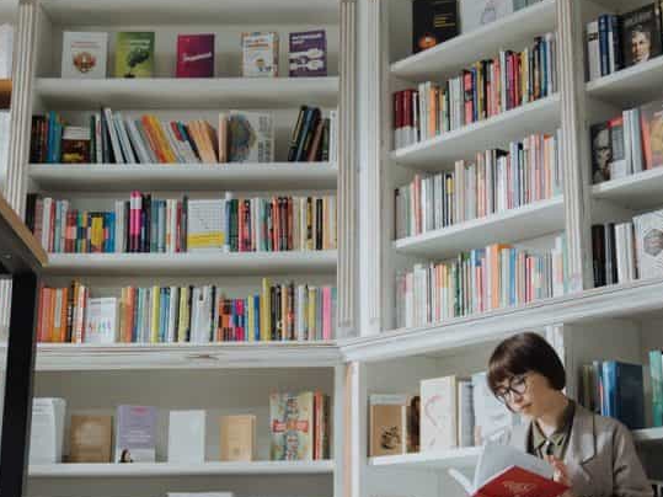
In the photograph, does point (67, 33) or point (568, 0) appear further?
point (67, 33)

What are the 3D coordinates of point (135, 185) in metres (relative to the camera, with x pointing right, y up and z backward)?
(-0.82, 0.27, -4.91)

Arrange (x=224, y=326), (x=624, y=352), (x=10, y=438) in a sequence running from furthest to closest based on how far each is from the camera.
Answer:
(x=224, y=326) → (x=624, y=352) → (x=10, y=438)

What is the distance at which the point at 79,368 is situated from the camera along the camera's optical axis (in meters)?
4.50

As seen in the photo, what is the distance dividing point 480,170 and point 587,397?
1.08 metres

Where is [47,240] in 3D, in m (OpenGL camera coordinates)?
(-1.14, 0.03, -4.69)

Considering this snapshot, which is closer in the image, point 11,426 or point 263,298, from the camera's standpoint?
point 11,426

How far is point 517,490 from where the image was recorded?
282 cm

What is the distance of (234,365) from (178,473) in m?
0.48

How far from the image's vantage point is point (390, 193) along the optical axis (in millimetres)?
4498

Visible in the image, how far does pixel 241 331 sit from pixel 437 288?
0.85 metres

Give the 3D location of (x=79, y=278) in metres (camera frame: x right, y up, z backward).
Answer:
(-1.06, -0.13, -4.94)

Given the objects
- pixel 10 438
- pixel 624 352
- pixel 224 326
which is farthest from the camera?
pixel 224 326

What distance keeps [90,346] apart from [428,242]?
1.36 meters

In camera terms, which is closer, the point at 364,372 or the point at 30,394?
the point at 30,394

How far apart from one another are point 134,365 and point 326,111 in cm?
131

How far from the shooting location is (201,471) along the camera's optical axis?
4417 millimetres

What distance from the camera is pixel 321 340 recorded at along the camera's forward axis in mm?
4515

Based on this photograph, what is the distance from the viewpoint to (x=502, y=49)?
437 cm

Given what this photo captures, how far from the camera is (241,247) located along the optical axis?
4644 mm

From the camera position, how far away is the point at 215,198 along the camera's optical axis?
193 inches

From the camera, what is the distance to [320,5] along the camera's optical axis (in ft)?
15.9

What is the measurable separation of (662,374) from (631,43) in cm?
117
